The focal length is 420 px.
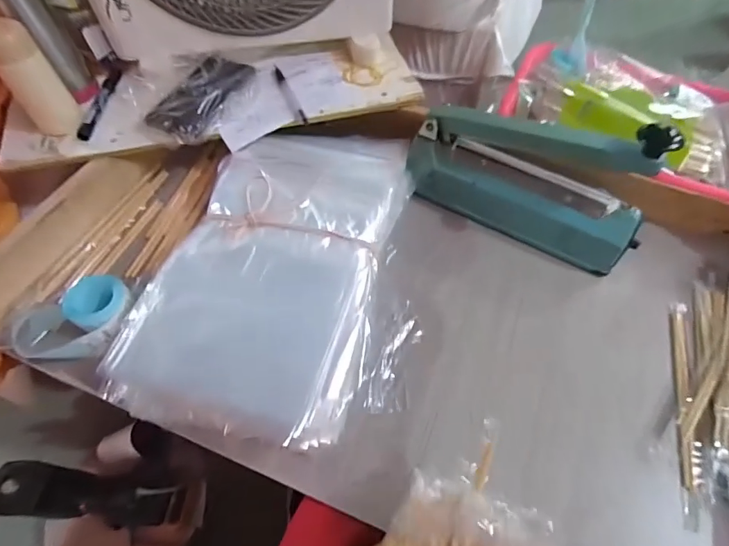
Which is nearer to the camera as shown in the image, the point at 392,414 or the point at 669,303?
the point at 392,414

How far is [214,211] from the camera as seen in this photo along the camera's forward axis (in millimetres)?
505

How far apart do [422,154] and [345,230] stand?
0.522ft

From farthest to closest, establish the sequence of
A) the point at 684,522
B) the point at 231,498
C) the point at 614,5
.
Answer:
the point at 614,5
the point at 231,498
the point at 684,522

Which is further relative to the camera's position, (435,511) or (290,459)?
(290,459)

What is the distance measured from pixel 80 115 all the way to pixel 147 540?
67.7 centimetres

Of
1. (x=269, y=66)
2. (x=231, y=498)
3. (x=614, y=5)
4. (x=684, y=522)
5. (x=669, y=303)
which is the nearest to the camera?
(x=684, y=522)

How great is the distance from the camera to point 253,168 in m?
0.532

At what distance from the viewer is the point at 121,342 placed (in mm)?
421

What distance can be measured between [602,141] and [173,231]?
1.744 ft

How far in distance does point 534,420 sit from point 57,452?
3.087 feet

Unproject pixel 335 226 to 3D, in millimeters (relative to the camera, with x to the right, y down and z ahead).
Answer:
(-33, -55, 489)

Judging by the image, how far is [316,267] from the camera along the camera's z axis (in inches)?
18.17

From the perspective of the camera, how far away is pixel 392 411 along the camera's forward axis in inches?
17.25

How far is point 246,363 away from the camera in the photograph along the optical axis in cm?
40.1

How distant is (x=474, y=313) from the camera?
1.638 feet

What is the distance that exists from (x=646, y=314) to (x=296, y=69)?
0.594 metres

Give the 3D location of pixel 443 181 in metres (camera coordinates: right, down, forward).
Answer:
(0.109, -0.125, 0.562)

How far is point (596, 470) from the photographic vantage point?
0.403 metres

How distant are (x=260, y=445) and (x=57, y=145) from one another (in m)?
0.456

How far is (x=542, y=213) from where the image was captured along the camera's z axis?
1.706ft

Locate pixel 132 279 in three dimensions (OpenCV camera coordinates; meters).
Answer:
(-0.276, 0.008, 0.517)

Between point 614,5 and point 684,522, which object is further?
point 614,5
